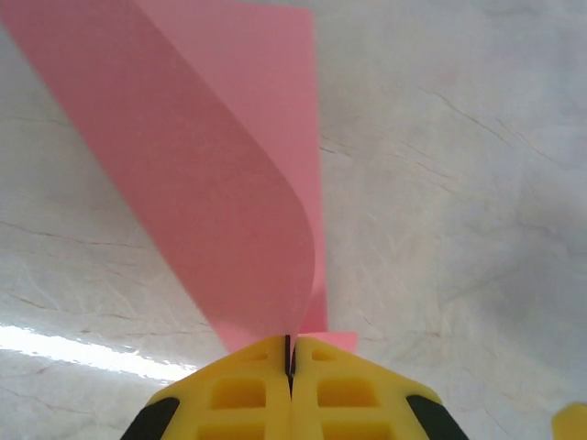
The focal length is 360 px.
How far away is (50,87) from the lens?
10.5 centimetres

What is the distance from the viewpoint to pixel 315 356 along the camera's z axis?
3.12 inches

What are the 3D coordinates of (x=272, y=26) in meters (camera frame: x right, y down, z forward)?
(-0.005, -0.069, 0.127)

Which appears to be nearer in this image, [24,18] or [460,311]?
[24,18]

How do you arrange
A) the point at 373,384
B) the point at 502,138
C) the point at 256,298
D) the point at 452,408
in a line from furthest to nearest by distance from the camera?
the point at 452,408 → the point at 502,138 → the point at 256,298 → the point at 373,384

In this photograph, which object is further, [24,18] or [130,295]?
[130,295]

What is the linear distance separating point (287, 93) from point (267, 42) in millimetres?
19

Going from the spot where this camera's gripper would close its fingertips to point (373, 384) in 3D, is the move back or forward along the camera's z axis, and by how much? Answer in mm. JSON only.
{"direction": "back", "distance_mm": 26}

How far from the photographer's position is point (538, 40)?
184 mm

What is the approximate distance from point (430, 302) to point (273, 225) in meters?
0.104

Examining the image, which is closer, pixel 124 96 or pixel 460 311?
pixel 124 96

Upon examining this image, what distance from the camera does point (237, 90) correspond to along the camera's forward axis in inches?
5.00

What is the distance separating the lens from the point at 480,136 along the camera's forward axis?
0.593ft

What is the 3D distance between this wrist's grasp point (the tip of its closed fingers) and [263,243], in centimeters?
5.8

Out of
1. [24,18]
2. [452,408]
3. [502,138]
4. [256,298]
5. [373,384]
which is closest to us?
[373,384]

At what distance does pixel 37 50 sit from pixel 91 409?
120mm

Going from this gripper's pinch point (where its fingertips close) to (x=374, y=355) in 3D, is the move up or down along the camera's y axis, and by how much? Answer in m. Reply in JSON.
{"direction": "down", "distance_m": 0.033}

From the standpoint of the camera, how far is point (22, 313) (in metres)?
0.114

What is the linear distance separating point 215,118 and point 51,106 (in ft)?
0.162

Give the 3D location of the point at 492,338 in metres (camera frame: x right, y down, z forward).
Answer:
(0.128, 0.073, 0.222)

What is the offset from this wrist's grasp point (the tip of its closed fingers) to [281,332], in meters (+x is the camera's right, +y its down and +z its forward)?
(-0.004, 0.013, 0.064)

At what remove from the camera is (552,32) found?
0.612ft

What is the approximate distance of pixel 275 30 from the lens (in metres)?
0.128

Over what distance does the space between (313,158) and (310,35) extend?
0.046m

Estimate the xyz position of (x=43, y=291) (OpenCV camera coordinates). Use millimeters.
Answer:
(-79, 23, 115)

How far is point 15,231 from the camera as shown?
0.356 ft
